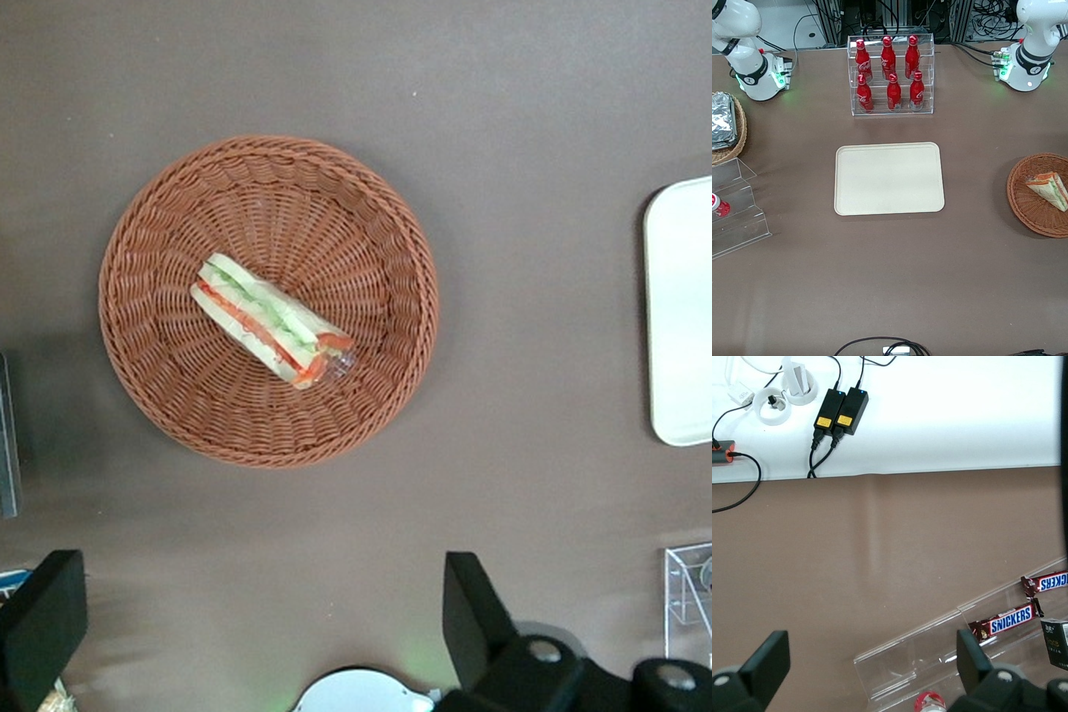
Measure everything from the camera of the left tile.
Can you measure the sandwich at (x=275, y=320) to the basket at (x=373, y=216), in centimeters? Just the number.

12.9

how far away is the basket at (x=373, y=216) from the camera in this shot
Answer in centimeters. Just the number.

52.8

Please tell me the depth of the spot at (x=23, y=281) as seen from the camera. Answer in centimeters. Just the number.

55.3

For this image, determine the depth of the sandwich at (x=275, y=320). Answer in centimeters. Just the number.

48.3

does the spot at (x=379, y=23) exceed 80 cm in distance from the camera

no

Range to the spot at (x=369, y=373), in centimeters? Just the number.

58.4

